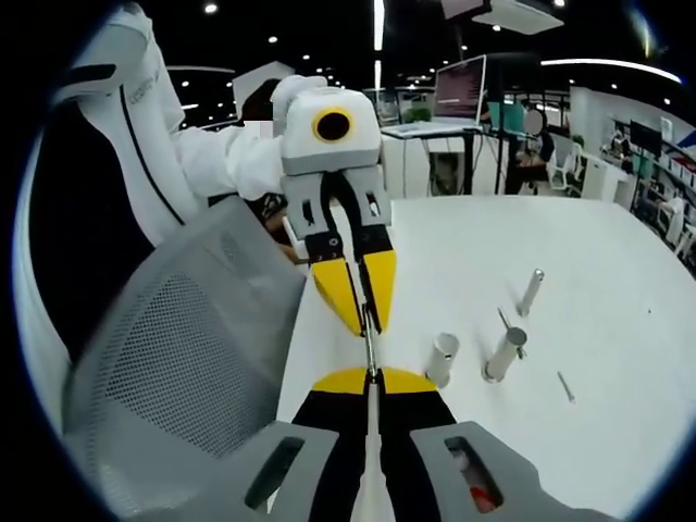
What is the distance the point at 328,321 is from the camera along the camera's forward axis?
27.0 centimetres

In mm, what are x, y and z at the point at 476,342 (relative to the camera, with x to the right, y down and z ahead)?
(123, 82, 215)

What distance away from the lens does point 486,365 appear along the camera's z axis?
18.4cm

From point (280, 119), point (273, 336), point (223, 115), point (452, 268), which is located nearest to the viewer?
point (280, 119)

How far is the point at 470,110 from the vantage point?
1.685 ft

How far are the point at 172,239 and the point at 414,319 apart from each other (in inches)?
11.08

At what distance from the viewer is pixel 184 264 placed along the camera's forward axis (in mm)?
179

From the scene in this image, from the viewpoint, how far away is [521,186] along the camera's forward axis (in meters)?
1.841

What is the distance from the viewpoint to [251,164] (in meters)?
0.238

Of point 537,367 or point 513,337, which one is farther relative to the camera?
point 537,367

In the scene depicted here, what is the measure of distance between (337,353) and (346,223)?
30.9 centimetres

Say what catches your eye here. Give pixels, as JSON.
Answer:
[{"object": "grey mesh chair", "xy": [185, 360]}]

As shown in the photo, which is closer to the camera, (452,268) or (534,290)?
(534,290)

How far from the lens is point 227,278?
0.748 feet

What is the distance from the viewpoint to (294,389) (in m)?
0.199

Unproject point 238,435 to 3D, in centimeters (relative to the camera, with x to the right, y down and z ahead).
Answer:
(-11.8, 16.3, 15.1)

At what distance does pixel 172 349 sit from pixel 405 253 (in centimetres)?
33.6

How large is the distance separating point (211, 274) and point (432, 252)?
312 millimetres
